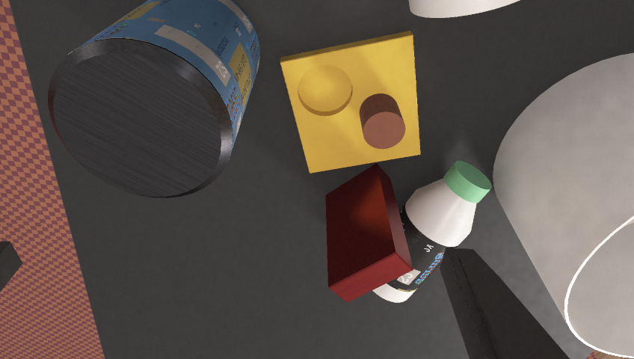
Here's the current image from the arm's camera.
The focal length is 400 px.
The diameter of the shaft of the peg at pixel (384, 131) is 2.6 cm.
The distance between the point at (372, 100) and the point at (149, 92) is 14.4 cm.
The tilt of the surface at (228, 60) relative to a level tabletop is 90 deg.
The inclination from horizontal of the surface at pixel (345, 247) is 90 deg.
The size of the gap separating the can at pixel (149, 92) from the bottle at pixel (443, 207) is 14.1 cm.
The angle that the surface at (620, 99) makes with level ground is 89 deg.
